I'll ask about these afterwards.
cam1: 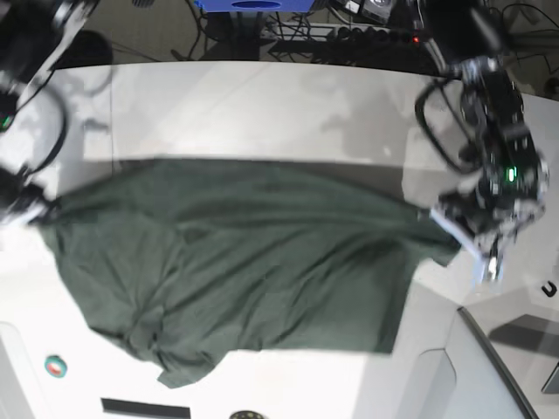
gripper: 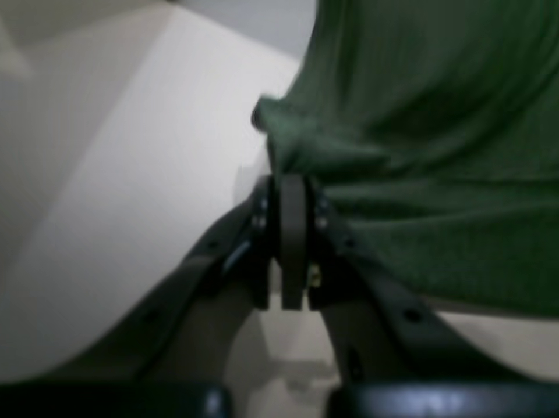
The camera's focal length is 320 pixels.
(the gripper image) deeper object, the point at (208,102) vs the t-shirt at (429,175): the point at (208,102)
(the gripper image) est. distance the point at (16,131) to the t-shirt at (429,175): 40.7 centimetres
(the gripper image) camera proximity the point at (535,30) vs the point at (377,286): the point at (377,286)
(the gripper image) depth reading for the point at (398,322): 5.8 centimetres
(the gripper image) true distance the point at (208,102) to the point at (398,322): 27.4 centimetres
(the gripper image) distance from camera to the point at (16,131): 33.5 centimetres
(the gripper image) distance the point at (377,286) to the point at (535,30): 29.8 centimetres
